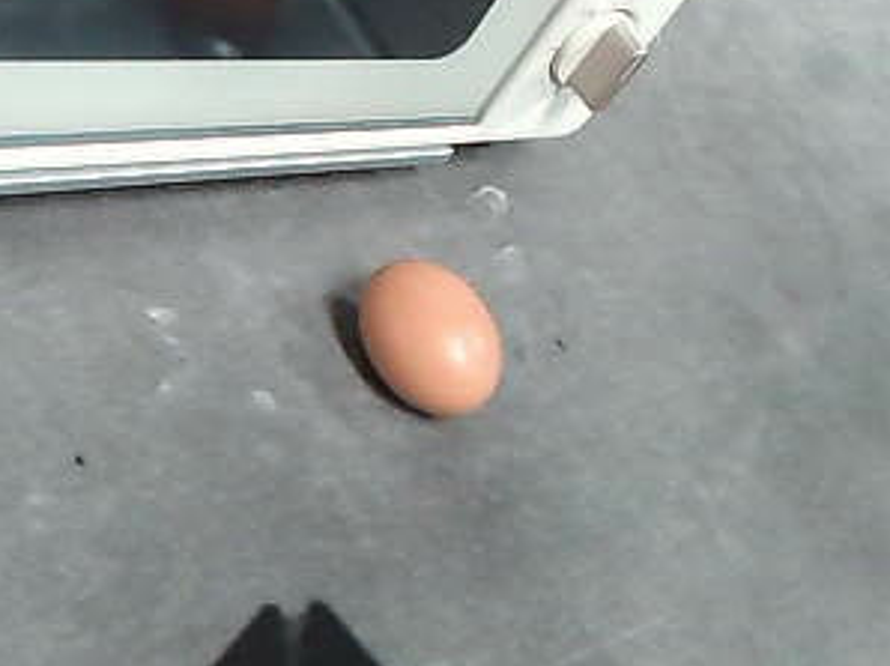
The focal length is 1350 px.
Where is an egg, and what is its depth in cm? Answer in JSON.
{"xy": [431, 335], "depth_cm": 46.0}
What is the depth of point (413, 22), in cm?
47.1
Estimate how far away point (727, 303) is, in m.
0.608
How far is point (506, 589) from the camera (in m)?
0.443
